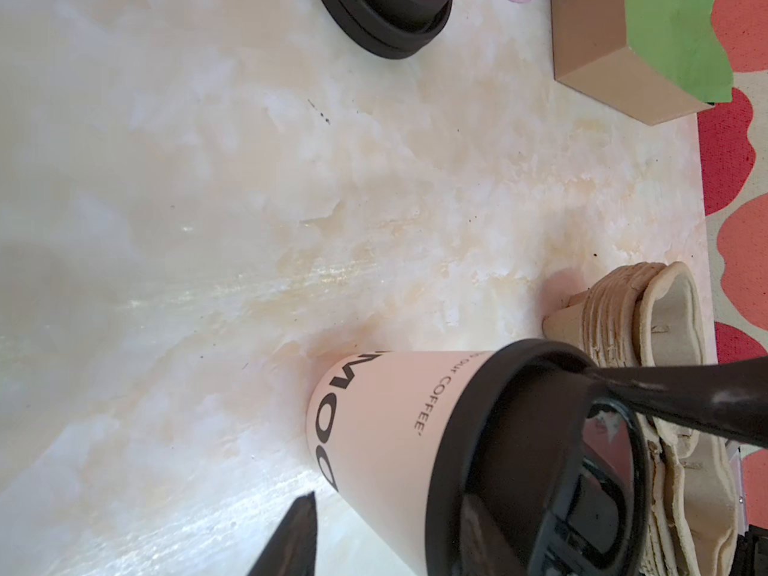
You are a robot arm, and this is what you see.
To touch the brown box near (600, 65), the robot must shift its gripper 169 millimetres to the right, 89 millimetres up and 294 millimetres forward.
